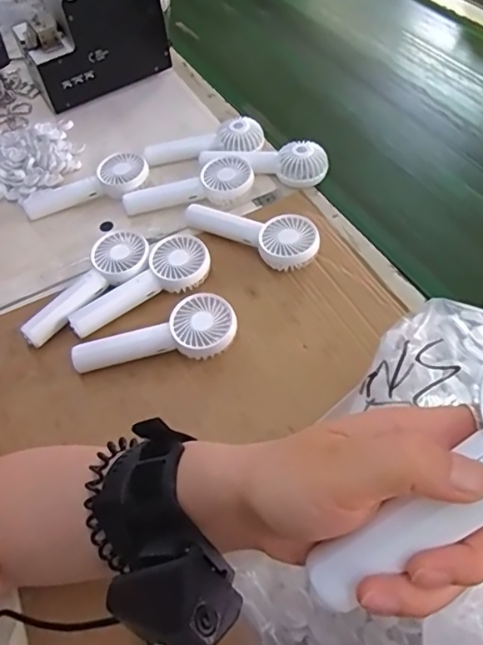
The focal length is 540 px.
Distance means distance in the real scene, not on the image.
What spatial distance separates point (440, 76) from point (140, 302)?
0.533 meters

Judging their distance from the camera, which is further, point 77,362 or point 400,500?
point 77,362

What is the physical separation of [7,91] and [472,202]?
637mm

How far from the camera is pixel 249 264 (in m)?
0.541

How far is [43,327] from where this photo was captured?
19.34 inches

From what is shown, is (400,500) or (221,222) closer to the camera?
(400,500)

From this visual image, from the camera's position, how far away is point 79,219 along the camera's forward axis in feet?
1.953

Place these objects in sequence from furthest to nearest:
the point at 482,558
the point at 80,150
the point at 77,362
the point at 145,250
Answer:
the point at 80,150
the point at 145,250
the point at 77,362
the point at 482,558

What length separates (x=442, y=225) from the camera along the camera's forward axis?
1.923ft

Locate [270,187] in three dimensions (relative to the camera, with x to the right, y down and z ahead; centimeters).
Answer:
(3.2, -15.4, 60.5)

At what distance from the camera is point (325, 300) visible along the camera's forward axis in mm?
517

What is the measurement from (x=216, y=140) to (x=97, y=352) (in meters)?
0.298

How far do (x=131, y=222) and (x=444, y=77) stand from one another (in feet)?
1.566

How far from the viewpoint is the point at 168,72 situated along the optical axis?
0.736 m

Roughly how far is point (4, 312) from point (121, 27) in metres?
0.400

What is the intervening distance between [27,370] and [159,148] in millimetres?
299

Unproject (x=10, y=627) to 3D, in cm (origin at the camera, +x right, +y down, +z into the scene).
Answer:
(-15.6, 20.2, 37.8)

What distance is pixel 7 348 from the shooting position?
500 mm

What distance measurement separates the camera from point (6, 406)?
46.6 centimetres

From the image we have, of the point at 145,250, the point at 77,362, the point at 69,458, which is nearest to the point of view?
the point at 69,458

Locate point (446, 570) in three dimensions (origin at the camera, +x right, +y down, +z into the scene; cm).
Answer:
(7.0, 8.4, 20.1)

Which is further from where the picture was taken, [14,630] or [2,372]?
[2,372]

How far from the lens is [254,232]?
1.762ft
